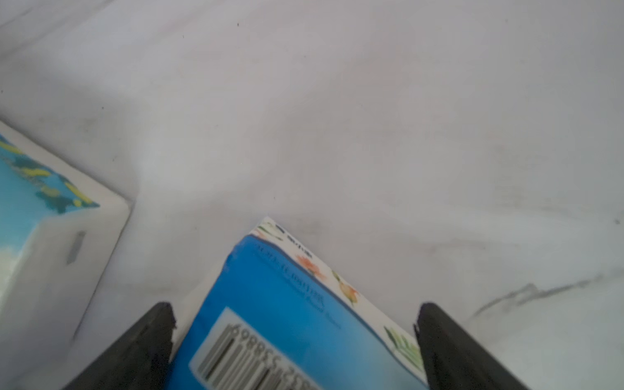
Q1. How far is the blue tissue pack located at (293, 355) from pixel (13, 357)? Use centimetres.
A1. 13.7 cm

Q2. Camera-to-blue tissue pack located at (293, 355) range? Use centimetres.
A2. 8.4 cm

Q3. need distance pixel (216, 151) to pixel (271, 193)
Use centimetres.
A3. 3.6 cm

